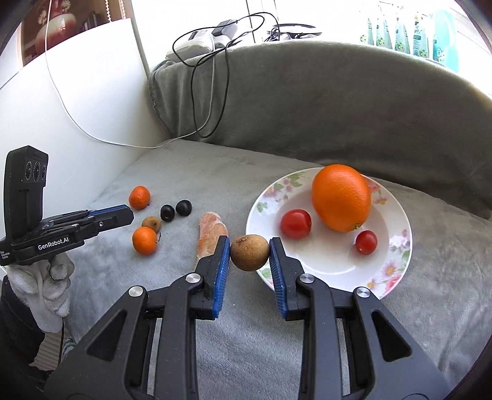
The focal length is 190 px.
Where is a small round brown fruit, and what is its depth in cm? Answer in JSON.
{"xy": [250, 254], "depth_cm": 10.8}
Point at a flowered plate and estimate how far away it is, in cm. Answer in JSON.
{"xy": [326, 261], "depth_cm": 17.2}
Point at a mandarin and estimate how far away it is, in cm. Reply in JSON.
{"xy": [144, 241], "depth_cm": 20.7}
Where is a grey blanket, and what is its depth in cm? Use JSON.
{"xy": [251, 354], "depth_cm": 11.9}
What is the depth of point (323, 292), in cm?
6.6
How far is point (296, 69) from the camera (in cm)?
22.3
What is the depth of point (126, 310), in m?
0.052
